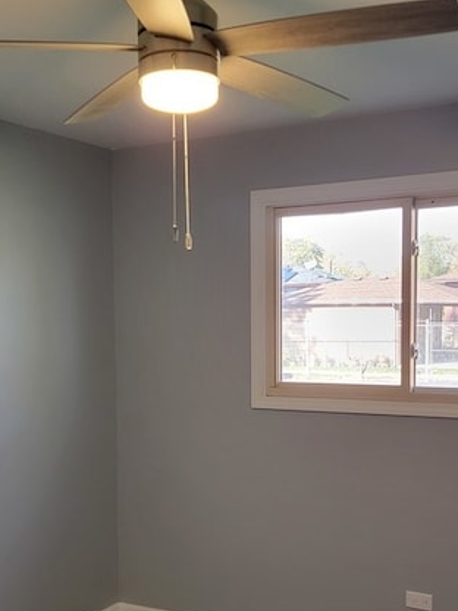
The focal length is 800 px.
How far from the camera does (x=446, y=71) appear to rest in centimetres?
313

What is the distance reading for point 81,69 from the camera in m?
2.95

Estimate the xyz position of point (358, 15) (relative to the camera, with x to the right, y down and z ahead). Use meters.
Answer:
(0.28, -0.62, 1.80)

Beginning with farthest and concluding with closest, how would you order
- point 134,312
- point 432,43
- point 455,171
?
point 134,312 > point 455,171 > point 432,43

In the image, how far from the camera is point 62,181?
4.04 meters

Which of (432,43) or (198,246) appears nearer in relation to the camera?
(432,43)

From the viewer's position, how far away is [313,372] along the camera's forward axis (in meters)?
3.98

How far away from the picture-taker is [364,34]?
1.87 m

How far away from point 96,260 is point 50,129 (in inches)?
28.6

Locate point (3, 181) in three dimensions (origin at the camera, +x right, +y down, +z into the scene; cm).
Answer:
(-103, -56, 367)

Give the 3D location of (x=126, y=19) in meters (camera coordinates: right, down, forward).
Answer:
(-0.31, -0.86, 2.51)

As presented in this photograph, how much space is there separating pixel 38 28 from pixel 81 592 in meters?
2.82

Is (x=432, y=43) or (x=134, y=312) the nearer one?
(x=432, y=43)

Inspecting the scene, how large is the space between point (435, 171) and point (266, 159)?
817 mm

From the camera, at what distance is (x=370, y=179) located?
12.4 ft

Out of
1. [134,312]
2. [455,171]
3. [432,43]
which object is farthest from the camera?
[134,312]

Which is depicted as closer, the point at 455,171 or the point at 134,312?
the point at 455,171

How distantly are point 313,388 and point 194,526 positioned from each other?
0.99 meters

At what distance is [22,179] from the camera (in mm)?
3785

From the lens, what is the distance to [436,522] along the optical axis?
3.60m

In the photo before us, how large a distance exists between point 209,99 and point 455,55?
49.6 inches

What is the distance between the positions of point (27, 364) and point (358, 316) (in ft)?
5.25

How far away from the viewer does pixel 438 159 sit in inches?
144
